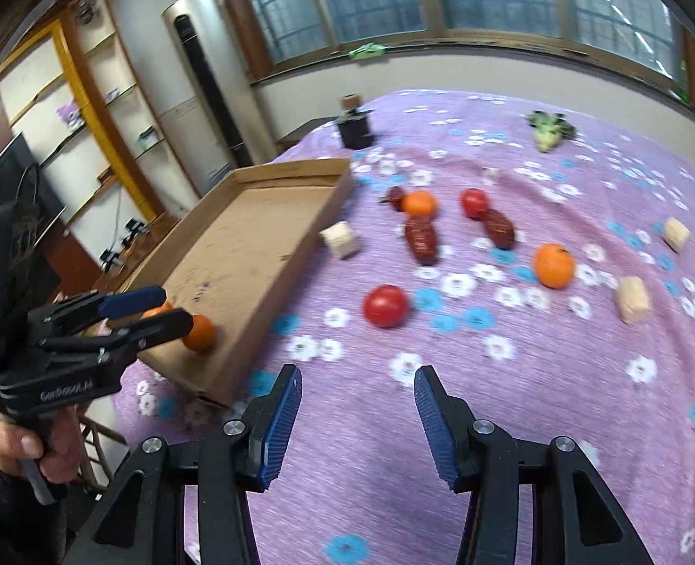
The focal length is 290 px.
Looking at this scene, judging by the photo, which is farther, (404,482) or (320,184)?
(320,184)

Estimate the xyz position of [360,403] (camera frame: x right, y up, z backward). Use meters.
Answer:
(0.008, -0.078, -0.177)

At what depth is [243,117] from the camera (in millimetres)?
1656

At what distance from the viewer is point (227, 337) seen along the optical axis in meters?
0.24

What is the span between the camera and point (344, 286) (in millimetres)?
249

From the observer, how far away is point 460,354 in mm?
180

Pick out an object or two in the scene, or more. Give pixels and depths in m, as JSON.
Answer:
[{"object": "tray", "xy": [254, 237], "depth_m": 0.331}, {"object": "green vegetable", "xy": [549, 131], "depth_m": 0.328}, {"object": "black holder", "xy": [356, 126], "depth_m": 0.420}]

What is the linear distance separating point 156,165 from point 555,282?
7.423 ft

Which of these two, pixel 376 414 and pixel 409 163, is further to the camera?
pixel 409 163

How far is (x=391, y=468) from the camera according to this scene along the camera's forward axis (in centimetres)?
14.3

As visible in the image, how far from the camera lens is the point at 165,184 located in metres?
1.75

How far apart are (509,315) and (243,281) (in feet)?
0.81

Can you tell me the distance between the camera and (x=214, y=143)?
1.87 m

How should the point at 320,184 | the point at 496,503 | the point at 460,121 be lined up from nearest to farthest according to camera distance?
the point at 496,503 < the point at 320,184 < the point at 460,121

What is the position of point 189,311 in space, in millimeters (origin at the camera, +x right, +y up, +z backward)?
(-166, -28, -272)

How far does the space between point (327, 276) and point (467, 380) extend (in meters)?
0.15

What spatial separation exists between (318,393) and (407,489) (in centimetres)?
8.8

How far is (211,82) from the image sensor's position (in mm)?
1366
